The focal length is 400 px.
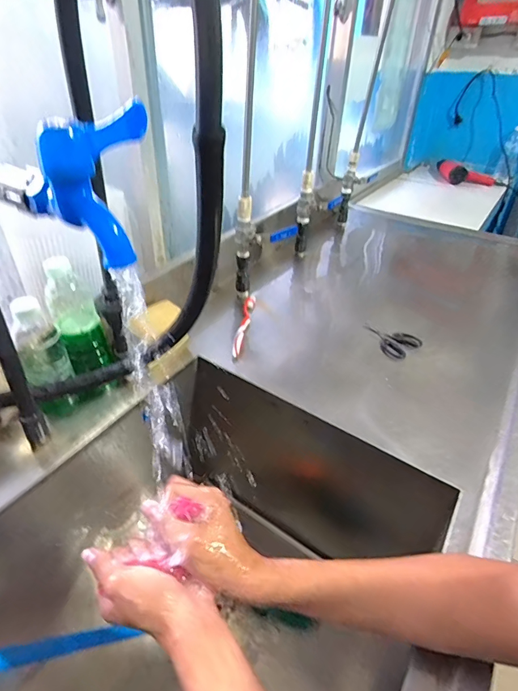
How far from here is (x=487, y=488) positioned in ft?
1.633

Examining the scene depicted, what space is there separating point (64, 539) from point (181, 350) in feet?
1.427

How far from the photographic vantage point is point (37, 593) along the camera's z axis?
2.355 ft

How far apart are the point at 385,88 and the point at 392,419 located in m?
1.323

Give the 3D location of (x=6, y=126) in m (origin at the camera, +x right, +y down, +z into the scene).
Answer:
(-0.346, -0.300, 0.523)

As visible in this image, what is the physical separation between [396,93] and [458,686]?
1.728 metres

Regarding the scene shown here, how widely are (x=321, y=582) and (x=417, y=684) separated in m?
0.131

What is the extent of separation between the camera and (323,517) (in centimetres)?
78.4

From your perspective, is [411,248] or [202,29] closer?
[202,29]

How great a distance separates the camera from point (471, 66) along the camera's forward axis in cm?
163.5

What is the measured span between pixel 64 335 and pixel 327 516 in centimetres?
57.4

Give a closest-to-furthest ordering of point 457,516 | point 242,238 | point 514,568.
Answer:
1. point 514,568
2. point 457,516
3. point 242,238

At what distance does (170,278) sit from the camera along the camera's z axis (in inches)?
28.74

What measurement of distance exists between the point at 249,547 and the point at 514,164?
1943 millimetres

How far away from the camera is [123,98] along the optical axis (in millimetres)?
622

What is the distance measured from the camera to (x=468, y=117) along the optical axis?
171.6 centimetres

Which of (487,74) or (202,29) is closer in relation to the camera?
(202,29)

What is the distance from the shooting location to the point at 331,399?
0.610 meters

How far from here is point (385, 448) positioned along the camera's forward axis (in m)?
0.550

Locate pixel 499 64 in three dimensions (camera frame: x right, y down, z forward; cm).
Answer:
(97.1, -114.2, 161.4)

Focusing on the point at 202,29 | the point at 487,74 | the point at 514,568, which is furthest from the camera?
the point at 487,74

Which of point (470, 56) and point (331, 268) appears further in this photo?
point (470, 56)

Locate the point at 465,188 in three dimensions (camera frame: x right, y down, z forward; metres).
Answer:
(0.854, -0.655, 1.675)
